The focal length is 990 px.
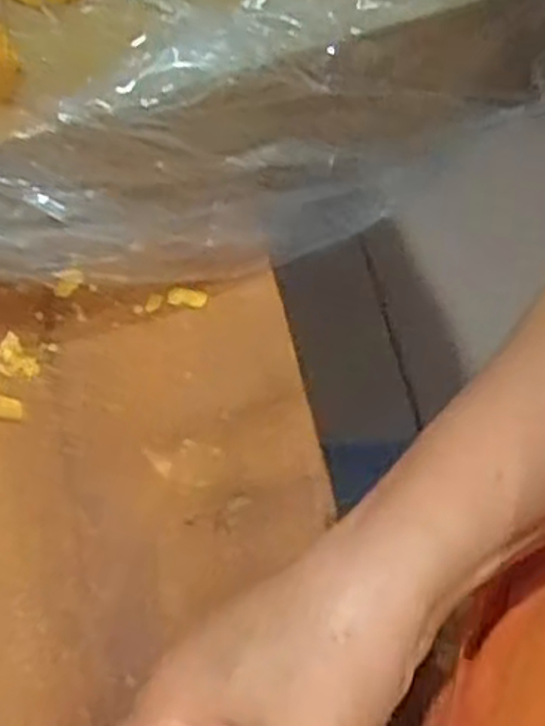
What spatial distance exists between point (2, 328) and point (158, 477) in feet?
0.331

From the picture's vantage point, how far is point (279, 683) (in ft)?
1.008

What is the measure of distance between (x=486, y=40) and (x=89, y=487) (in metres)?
0.256

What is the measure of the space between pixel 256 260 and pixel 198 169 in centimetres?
6.4

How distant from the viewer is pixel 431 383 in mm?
1164

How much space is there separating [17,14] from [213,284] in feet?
0.628

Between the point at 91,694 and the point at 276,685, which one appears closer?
the point at 276,685

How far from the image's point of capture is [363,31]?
38.8 centimetres

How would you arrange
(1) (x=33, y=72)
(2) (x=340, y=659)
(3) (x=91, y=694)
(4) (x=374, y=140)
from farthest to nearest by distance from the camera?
(1) (x=33, y=72) > (4) (x=374, y=140) > (3) (x=91, y=694) > (2) (x=340, y=659)

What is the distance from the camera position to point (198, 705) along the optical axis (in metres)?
0.319

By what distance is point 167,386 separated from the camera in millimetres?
441

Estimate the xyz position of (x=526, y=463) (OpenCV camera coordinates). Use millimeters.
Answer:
(80, 31, 319)

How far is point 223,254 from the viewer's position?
451mm

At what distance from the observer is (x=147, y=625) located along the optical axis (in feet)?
1.322

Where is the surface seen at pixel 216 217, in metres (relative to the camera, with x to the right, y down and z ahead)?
(-0.025, -0.064, 0.433)

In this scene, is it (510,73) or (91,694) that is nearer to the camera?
(91,694)

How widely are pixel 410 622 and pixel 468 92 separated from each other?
0.246m

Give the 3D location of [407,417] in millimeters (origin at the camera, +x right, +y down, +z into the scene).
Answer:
(154, 60, 1148)

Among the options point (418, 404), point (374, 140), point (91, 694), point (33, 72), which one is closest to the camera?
point (91, 694)

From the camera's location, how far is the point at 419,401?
1162 mm

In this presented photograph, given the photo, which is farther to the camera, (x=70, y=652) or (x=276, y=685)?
(x=70, y=652)

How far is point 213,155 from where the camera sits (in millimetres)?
405

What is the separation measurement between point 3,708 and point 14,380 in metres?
0.133
